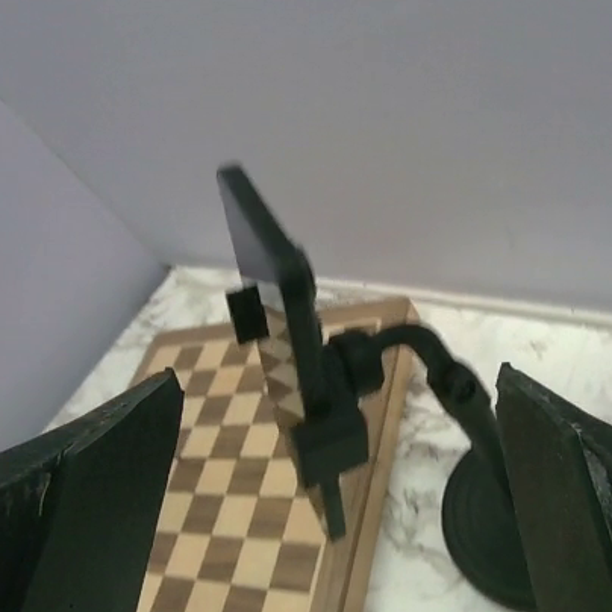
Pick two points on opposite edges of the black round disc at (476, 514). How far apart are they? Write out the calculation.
True size ≈ 8.8 cm
Edge pixels: (462, 457), (498, 604)
Size in the image = √((498 − 462)² + (604 − 457)²) = 151 px
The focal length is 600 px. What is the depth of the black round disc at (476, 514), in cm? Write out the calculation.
Depth = focal length × true size ÷ size in the image = 600 × 8.8 ÷ 151 = 35.0 cm
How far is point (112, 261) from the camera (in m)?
0.729
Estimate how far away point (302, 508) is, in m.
0.394
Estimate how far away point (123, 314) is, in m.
0.745
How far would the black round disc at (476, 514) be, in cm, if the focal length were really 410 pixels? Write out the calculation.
Depth = focal length × true size ÷ size in the image = 410 × 8.8 ÷ 151 = 23.9 cm
